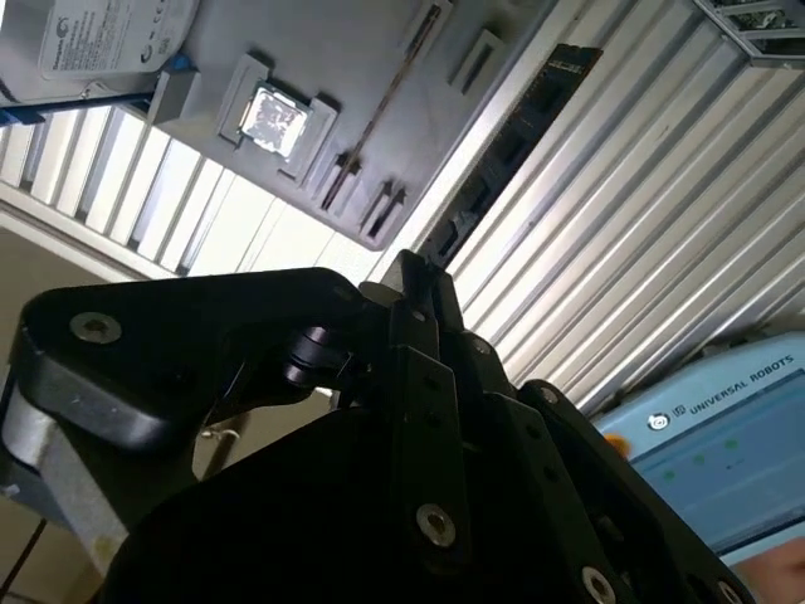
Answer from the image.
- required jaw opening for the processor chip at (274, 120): 4cm
